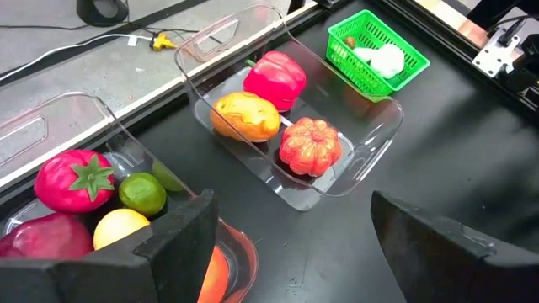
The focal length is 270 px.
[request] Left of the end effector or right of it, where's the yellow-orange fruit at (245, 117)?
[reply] Confirmed: left.
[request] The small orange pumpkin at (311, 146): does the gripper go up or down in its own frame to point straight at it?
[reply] Move down.
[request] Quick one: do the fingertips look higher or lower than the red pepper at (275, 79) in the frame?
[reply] The fingertips are lower in the frame.
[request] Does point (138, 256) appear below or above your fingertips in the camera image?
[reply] In the camera image, point (138, 256) is below the fingertips.
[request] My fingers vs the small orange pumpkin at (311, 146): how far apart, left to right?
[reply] About 0.038 meters right.
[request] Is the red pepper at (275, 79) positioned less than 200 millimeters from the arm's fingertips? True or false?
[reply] false
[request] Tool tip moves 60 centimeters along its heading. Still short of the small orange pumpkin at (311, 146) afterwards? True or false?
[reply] false
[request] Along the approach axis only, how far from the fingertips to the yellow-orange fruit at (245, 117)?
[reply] Close to 0.243 meters.
